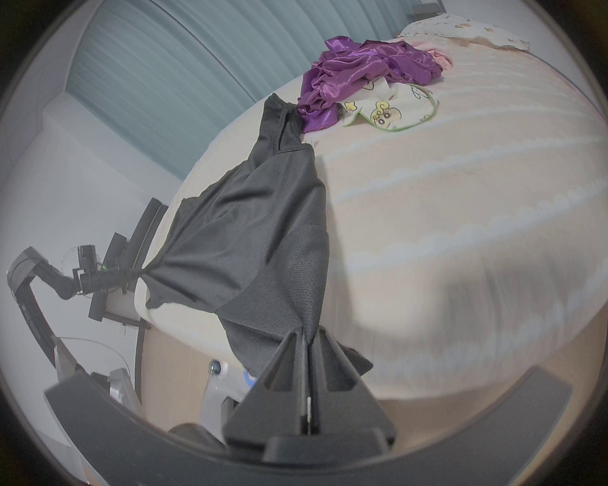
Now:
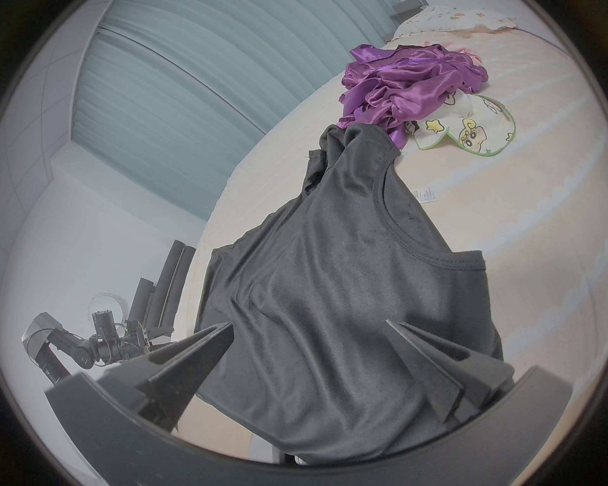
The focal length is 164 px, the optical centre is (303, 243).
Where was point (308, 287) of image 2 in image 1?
[231, 219]
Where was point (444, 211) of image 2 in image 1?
[332, 169]
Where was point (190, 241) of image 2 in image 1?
[165, 201]
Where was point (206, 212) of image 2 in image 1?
[185, 173]
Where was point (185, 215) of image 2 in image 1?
[165, 174]
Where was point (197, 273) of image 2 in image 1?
[166, 224]
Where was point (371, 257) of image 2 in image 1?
[272, 197]
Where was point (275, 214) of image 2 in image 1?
[230, 172]
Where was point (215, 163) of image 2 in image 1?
[202, 125]
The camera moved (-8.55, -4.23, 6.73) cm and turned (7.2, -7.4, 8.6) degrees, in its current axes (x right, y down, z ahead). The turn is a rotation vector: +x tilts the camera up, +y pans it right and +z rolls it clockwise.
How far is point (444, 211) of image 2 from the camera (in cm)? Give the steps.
Match in image 1: (332, 169)
Lens distortion: too large to triangulate
Depth by eye ≈ 12.4 cm
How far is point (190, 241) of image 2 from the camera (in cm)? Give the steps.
Match in image 1: (165, 201)
Lens distortion: too large to triangulate
Depth by eye ≈ 202.4 cm
